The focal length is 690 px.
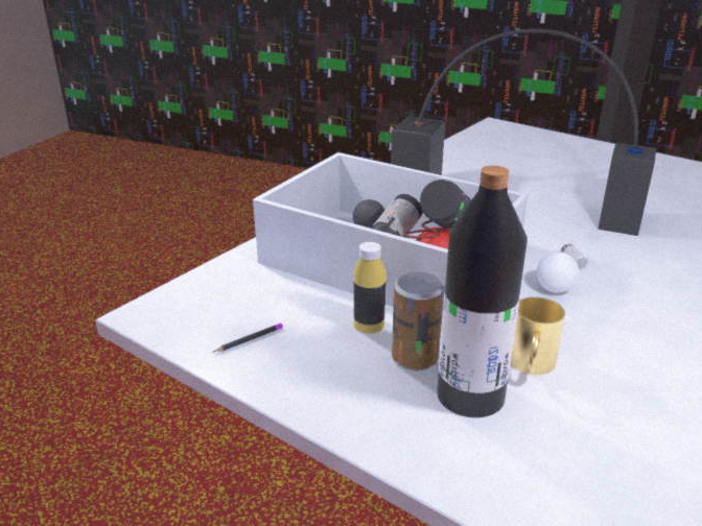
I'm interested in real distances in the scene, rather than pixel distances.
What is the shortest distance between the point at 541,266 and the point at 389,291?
24.8 cm

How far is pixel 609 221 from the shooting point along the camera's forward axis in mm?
1296

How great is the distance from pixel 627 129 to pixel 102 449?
87.38 inches

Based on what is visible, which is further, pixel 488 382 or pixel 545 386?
pixel 545 386

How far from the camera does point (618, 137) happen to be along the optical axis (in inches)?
104.26

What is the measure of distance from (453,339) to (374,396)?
14.4 centimetres

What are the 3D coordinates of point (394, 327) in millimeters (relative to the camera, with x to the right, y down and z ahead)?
(58, 86, 926)

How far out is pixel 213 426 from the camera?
214.0 centimetres

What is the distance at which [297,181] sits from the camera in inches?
48.13

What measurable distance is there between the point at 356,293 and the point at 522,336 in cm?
24.0

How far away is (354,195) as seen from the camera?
134.6 centimetres

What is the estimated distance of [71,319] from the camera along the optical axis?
265.3 centimetres

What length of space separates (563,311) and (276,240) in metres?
0.48

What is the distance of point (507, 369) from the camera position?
84.2 cm

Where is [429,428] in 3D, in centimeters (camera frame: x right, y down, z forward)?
(9.6, 20.2, 84.1)

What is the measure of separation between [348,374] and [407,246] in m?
0.21

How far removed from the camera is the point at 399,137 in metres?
1.38

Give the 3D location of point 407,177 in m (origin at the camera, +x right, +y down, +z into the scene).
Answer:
(0.104, -0.156, 1.263)

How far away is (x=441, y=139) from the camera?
1.43 m
